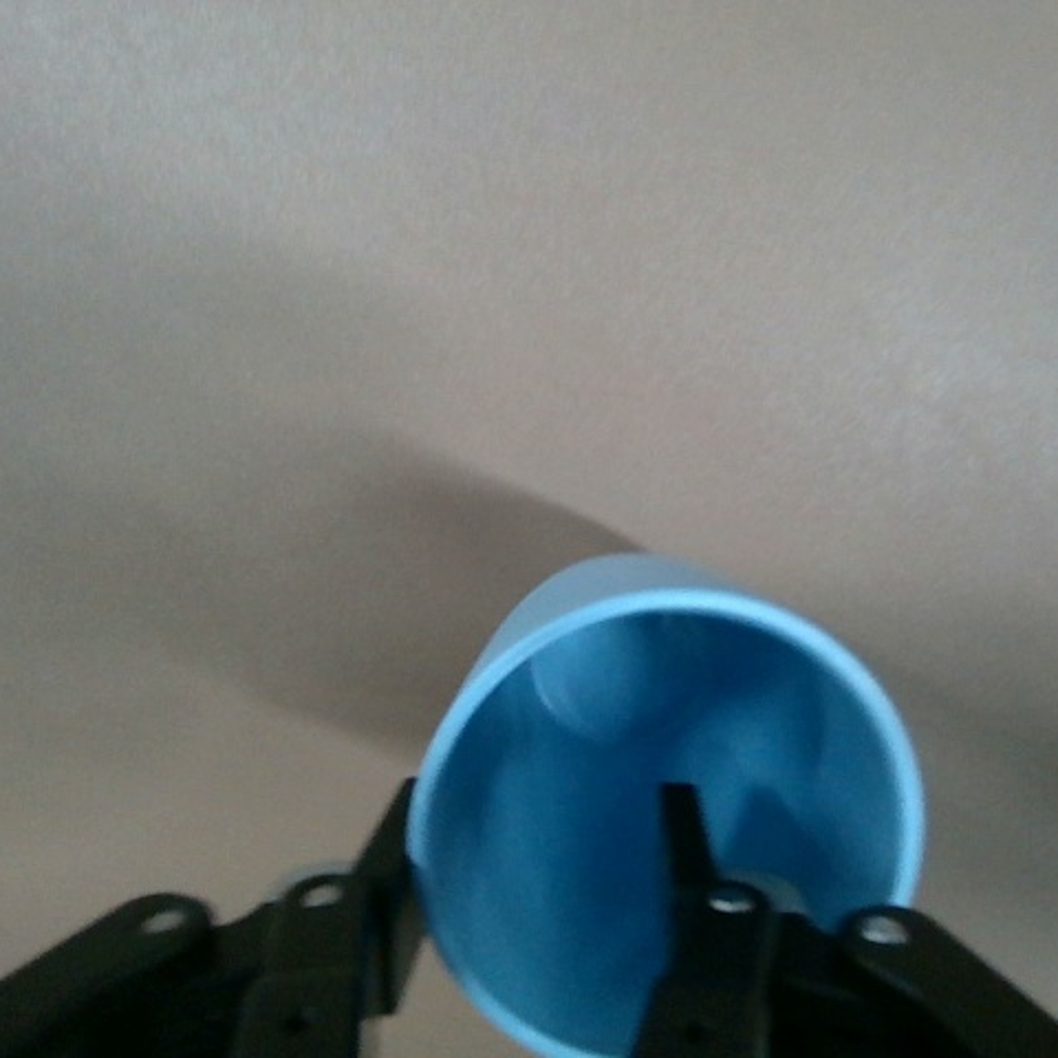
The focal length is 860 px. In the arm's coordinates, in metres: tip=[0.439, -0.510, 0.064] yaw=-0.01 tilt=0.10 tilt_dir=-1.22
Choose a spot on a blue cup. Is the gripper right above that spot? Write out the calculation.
Blue cup: pixel (587, 849)
Spot straight below the gripper: (550, 811)
Error right in the picture: about 0.007 m
Error up in the picture: about -0.008 m
Picture right, in the arm's axes = (cos(yaw), sin(yaw)) = (cos(-0.01), sin(-0.01)) = (1.000, -0.010)
Picture up, in the arm's axes = (-sin(yaw), cos(yaw)) = (0.010, 1.000)
Move = error right * picture right + error up * picture up = 0.007 * (1.000, -0.010) + (-0.008) * (0.010, 1.000) = (0.007, -0.008) m
Target = tip + move = (0.439, -0.510) + (0.007, -0.008) = (0.446, -0.518) m
Distance to move = sqrt(0.007^2 + (-0.008)^2) = 0.011 m
Lined up (within 0.02 m)? 0.011 < 0.02, so yes
